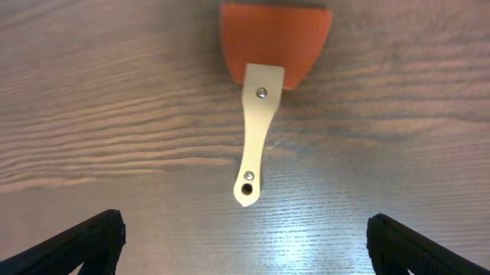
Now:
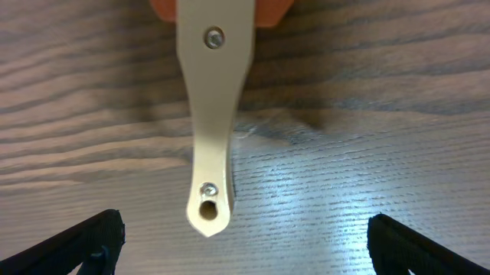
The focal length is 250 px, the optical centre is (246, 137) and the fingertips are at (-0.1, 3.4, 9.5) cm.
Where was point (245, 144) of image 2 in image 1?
[271, 152]
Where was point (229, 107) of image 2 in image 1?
[265, 128]
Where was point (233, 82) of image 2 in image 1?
[269, 115]
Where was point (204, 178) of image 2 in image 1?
[247, 168]
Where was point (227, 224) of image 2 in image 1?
[256, 199]
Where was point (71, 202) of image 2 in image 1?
[156, 185]
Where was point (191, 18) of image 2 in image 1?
[251, 82]
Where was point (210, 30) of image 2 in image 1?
[260, 89]
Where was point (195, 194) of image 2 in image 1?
[240, 177]
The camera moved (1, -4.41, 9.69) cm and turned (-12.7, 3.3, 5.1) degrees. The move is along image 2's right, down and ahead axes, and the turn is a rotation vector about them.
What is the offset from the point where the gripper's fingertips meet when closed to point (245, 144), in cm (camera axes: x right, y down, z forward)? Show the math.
Same point in image 1: (271, 152)
Lens distortion: small
Corrected for the turn = (271, 152) rotated by (12.7, -3.3, -5.1) degrees = (255, 95)
Parallax in y = 95 - 144 = -49 px
Pixels from centre = 95 - 137 = -42 px
Depth = (focal length * move down - pixels from centre * move ahead) / parallax = (250 * (-4.41) - (-42) * 9.69) / (-49) = (-1102.5 - (-406.98)) / (-49) = -695.52 / (-49) = 14.2 cm
Right of the camera = (x - centre x) * depth / focal length = (245 - 246) * 14.2 / 250 = -0.1 cm
Down from the camera = (y - centre y) * depth / focal length = (144 - 137) * 14.2 / 250 = 0.4 cm
From the fingertips = (right, down, depth) - fingertips = (-0.1, 0.4, 14.2) - (-0.1, 3.4, 9.5) = (0.0, -3.0, 4.7) cm
Would closing now pinch that exact spot? no
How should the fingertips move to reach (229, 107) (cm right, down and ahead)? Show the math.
Same point in image 1: (265, 128)
Lens distortion: small
Corrected for the turn = (265, 128) rotated by (12.7, -3.3, -5.1) degrees = (247, 70)
Parallax in y = 70 - 107 = -37 px
Pixels from centre = 70 - 137 = -67 px
Depth = (focal length * move down - pixels from centre * move ahead) / parallax = (250 * (-4.41) - (-67) * 9.69) / (-37) = (-1102.5 - (-649.23)) / (-37) = -453.27 / (-37) = 12.3 cm
Right of the camera = (x - centre x) * depth / focal length = (229 - 246) * 12.3 / 250 = -0.8 cm
Down from the camera = (y - centre y) * depth / focal length = (107 - 137) * 12.3 / 250 = -1.5 cm
From the fingertips = (right, down, depth) - fingertips = (-0.8, -1.5, 12.3) - (-0.1, 3.4, 9.5) = (-0.7, -4.9, 2.8) cm
Would closing now pinch that exact spot? no
